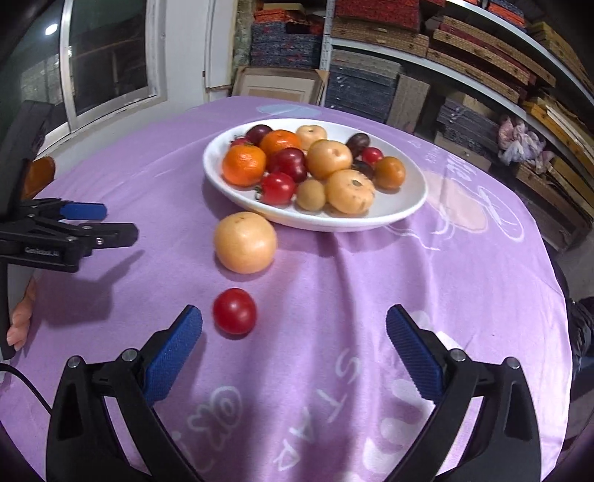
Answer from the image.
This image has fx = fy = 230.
Between the purple cloth at 371,297 and the white plate at 408,208, the distance is 9 centimetres.
The vector from the small tomato at 235,310 to the yellow fruit at 246,243 has a length of 5 centimetres.
The real-world width of the yellow fruit at 246,243 is close to 5 centimetres.
Ranking the yellow fruit at 246,243 and the small tomato at 235,310 by depth, the farther comes out as the yellow fruit.
